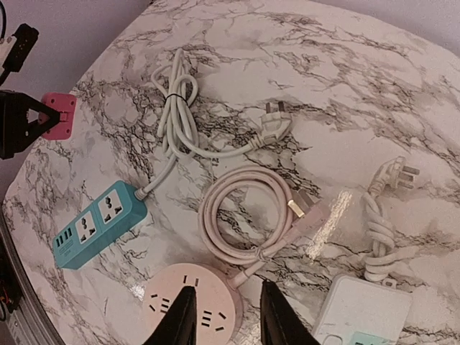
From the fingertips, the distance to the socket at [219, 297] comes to 13.1 centimeters.
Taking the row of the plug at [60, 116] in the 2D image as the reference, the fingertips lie below it.
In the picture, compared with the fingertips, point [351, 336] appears lower.
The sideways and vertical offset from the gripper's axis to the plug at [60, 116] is 21.3 centimeters to the left and 3.4 centimeters up.
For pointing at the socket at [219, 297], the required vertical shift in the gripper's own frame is down.
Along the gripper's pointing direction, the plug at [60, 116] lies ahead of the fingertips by 21.2 centimeters.
